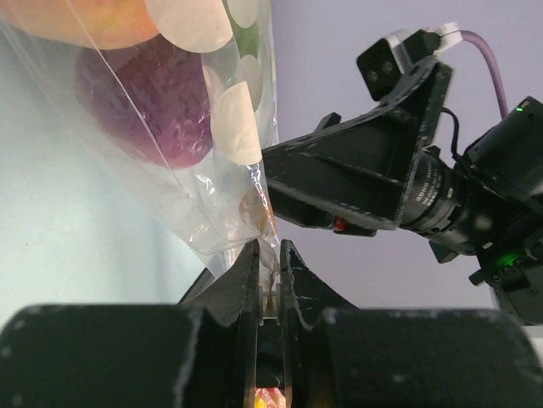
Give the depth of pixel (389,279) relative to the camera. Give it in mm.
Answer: Approximately 698 mm.
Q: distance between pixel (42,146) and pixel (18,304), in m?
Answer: I get 0.086 m.
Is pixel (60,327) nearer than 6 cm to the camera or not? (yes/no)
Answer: yes
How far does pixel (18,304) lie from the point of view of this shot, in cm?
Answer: Maybe 17.7 cm.
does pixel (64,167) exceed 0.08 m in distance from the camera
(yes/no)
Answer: yes
